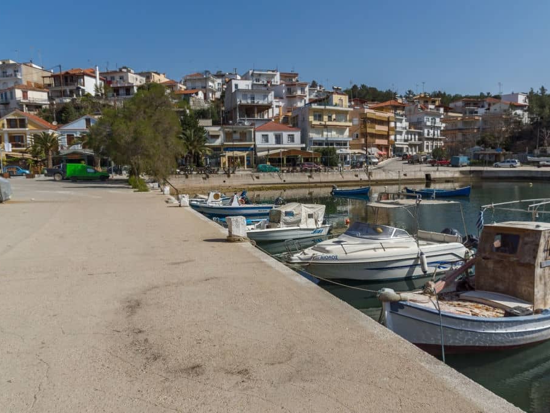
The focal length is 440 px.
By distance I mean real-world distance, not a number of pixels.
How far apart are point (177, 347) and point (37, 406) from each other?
1.82 m

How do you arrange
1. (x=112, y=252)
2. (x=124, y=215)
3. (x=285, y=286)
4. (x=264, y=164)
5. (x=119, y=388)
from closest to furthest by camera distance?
(x=119, y=388) → (x=285, y=286) → (x=112, y=252) → (x=124, y=215) → (x=264, y=164)

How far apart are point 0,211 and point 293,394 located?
22179mm

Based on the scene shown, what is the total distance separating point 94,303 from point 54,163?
233ft

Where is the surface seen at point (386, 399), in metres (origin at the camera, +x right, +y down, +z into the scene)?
(1.21, 2.08, 4.70)

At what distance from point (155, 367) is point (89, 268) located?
19.3ft

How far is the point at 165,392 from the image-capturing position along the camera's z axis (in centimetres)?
487

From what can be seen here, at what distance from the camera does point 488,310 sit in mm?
9612

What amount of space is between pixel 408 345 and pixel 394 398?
1.54 metres

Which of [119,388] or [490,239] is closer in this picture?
[119,388]

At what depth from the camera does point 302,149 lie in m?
74.6

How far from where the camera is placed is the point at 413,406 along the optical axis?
15.1 feet

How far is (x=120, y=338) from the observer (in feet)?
20.8

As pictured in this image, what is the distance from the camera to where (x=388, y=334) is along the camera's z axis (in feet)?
21.3

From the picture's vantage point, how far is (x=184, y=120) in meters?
67.8

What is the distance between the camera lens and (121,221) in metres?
18.7

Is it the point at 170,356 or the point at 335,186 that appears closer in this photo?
the point at 170,356

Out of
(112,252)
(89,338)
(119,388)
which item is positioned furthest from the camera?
(112,252)

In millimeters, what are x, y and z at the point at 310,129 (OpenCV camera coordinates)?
(6457, -13934, 78913)

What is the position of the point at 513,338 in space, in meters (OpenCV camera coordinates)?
(5.19, 2.86, 9.45)

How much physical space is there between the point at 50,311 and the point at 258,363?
13.4 ft

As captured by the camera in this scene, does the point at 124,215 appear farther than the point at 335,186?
No

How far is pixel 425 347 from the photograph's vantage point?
9.36m
